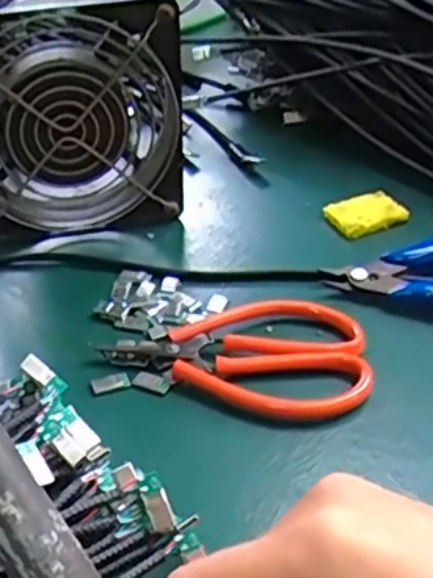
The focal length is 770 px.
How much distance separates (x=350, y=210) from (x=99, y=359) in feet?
0.56

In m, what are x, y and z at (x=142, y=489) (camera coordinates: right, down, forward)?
(-0.025, 0.068, 0.258)

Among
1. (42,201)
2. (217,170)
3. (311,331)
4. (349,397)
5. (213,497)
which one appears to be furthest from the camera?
(217,170)

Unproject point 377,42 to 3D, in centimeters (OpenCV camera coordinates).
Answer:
(9.8, -15.1, 49.0)

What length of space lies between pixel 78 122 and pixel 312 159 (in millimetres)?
177

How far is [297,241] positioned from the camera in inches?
17.59

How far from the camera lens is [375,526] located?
18.3 cm

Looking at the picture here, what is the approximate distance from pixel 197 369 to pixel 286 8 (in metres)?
0.30

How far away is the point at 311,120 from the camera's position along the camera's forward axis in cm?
52.7

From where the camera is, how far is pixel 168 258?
0.43m

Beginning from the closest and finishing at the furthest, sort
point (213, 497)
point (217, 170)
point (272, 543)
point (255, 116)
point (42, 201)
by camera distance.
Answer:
point (272, 543) → point (213, 497) → point (42, 201) → point (217, 170) → point (255, 116)

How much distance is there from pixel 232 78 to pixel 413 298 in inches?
10.42

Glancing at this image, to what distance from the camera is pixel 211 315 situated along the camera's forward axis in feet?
1.19

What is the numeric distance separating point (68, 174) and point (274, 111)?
0.622ft

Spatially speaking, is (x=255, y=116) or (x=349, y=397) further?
(x=255, y=116)

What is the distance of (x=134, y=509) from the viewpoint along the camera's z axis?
0.26 m

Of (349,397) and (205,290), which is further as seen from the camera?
(205,290)

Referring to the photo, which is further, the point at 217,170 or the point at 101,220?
the point at 217,170

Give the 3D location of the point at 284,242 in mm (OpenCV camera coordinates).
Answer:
(39, -27, 453)

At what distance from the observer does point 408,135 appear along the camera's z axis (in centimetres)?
47.1

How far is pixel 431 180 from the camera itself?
0.45 m

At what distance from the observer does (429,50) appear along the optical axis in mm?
471

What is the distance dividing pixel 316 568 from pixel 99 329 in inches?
7.96
